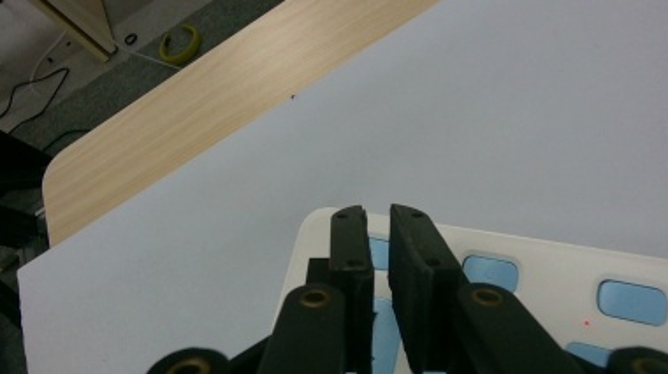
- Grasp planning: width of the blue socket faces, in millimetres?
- 12 millimetres
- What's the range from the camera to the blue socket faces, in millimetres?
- 116 millimetres
